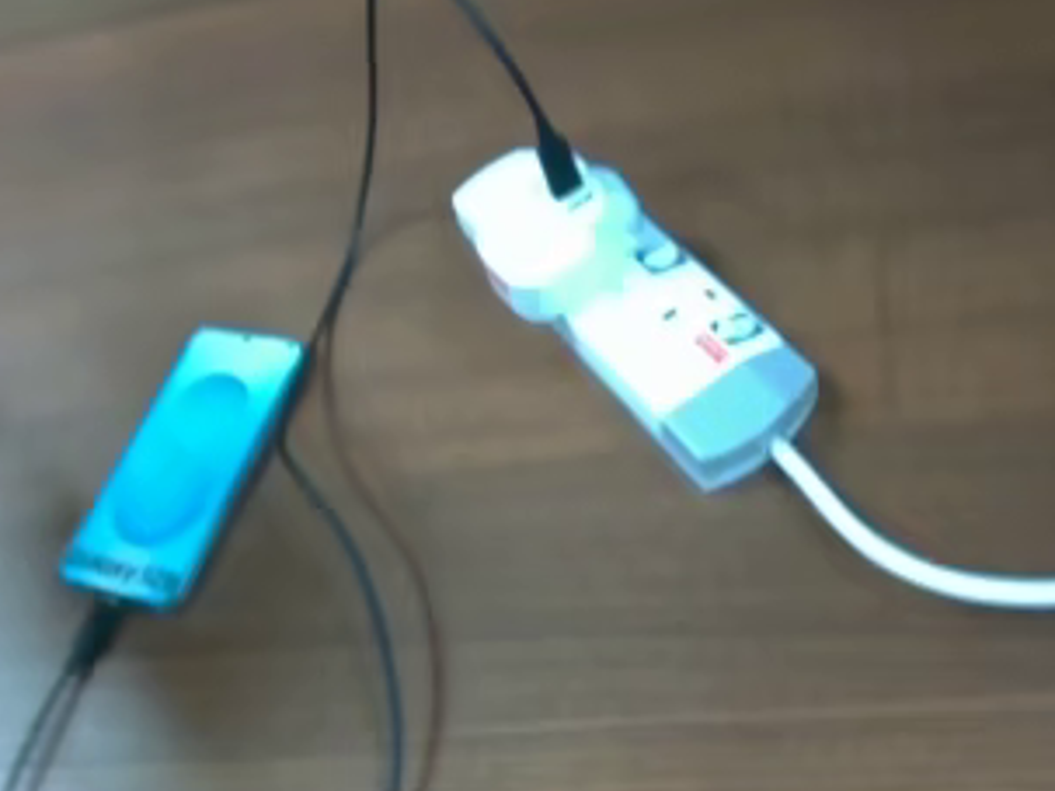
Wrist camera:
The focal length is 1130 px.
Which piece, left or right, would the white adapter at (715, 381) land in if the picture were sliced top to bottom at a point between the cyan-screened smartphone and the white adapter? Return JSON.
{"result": "right"}
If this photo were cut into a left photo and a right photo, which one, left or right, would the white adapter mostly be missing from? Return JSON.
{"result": "left"}
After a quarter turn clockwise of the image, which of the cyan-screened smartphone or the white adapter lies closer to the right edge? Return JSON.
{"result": "the white adapter"}
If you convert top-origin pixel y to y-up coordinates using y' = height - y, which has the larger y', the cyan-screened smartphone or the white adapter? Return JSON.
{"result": "the white adapter"}
